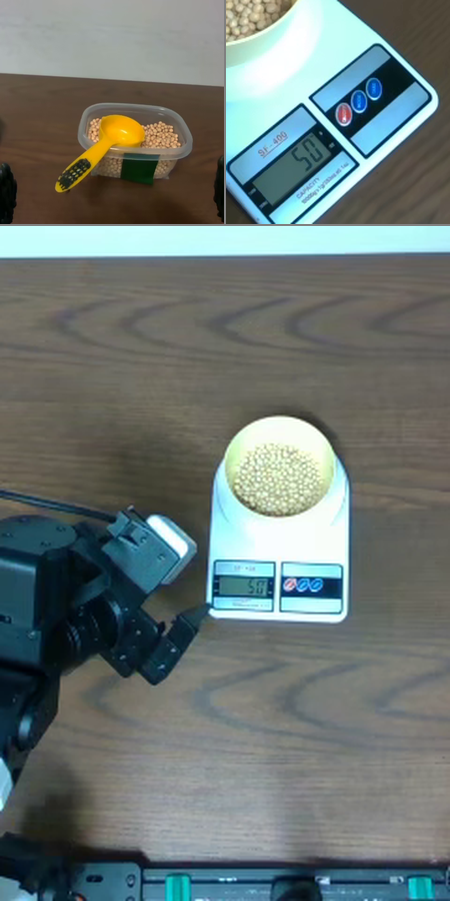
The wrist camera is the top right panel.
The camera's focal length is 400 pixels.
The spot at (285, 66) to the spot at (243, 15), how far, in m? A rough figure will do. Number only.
0.04
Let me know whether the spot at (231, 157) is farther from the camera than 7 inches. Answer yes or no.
yes
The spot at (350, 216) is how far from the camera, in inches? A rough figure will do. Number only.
10
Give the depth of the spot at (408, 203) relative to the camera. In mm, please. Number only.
276
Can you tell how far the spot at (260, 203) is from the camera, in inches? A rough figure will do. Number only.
9
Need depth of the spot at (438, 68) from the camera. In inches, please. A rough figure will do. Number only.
13
